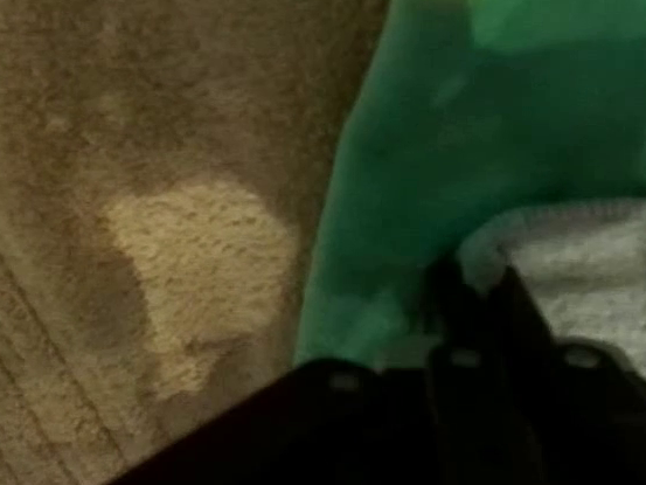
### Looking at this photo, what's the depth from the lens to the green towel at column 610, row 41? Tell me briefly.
Close to 0.149 metres.

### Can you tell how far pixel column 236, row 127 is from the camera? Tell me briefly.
0.178 metres, roughly.

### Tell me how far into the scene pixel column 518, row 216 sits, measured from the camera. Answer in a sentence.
It's roughly 0.163 metres from the lens.

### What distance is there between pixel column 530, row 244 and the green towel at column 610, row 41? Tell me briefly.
Estimated: 0.039 metres.

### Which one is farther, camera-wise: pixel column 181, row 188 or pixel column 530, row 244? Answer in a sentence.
My answer is pixel column 181, row 188.

